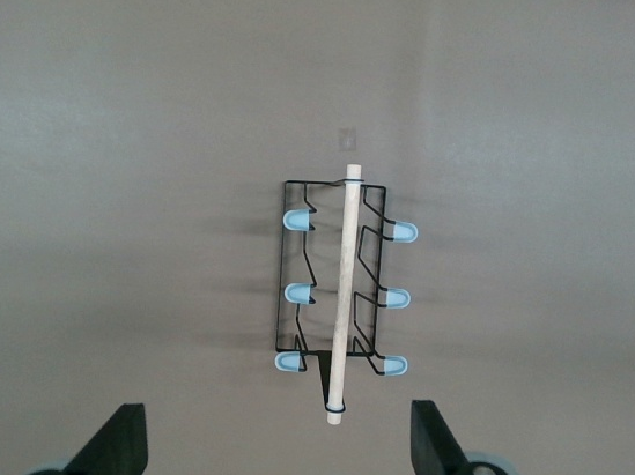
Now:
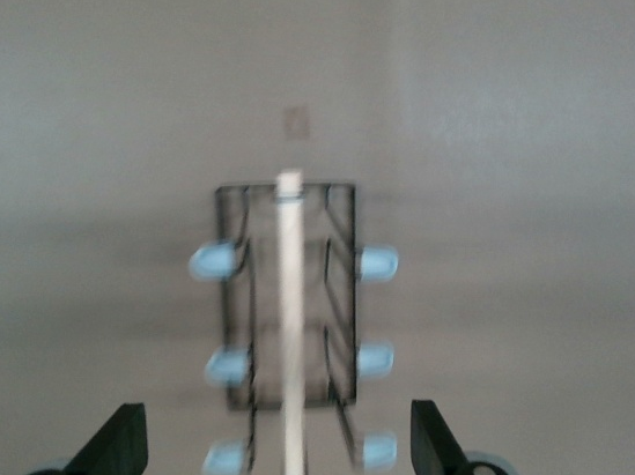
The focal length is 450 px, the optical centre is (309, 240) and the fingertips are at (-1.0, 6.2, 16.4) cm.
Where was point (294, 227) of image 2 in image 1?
[354, 197]
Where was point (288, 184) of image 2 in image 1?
[353, 170]
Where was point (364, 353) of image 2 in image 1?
[390, 293]
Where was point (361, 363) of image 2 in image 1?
[388, 300]
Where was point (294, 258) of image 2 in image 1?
[354, 221]
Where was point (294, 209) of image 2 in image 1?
[356, 187]
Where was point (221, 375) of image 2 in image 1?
[293, 299]
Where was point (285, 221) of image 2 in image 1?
[350, 194]
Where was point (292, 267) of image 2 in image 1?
[351, 224]
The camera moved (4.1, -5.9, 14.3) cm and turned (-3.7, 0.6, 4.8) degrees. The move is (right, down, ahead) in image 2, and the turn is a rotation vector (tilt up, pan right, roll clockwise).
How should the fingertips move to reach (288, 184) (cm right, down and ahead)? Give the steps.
In image 1: (353, 170)
Lens distortion: small
With the camera's turn undone = (353, 170) rotated by (3.7, -0.6, -4.8) degrees = (341, 137)
Disparity in x = 341 - 288 = 53 px
Pixels from centre = 341 - 309 = 32 px
Depth = (focal length · move right - pixels from centre · move ahead) / disparity = (450 · 4.1 - 32 · 14.3) / 53 = (1845 - 457.6) / 53 = 1387.4 / 53 = 26.2 cm
Right of the camera = (x - centre x) · depth / focal length = (288 - 309) · 26.2 / 450 = -1.2 cm
Down from the camera = (y - centre y) · depth / focal length = (184 - 240) · 26.2 / 450 = -3.3 cm
From the fingertips = (right, down, depth) - fingertips = (-1.2, -3.3, 26.2) - (-1.0, 6.2, 16.4) = (-0.2, -9.5, 9.8) cm
Between the fingers? no
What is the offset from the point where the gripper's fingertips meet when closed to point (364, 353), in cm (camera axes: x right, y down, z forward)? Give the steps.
In image 1: (390, 293)
Lens distortion: small
With the camera's turn undone = (390, 293) rotated by (3.7, -0.6, -4.8) degrees = (388, 257)
Disparity in y = 257 - 353 = -96 px
Pixels from centre = 257 - 240 = 17 px
Depth = (focal length · move down - pixels from centre · move ahead) / disparity = (450 · (-5.9) - 17 · 14.3) / (-96) = (-2655 - 243.1) / (-96) = -2898.1 / (-96) = 30.2 cm
Right of the camera = (x - centre x) · depth / focal length = (364 - 309) · 30.2 / 450 = 3.7 cm
Down from the camera = (y - centre y) · depth / focal length = (353 - 240) · 30.2 / 450 = 7.6 cm
From the fingertips = (right, down, depth) - fingertips = (3.7, 7.6, 30.2) - (-1.0, 6.2, 16.4) = (4.7, 1.4, 13.8) cm
Between the fingers? no
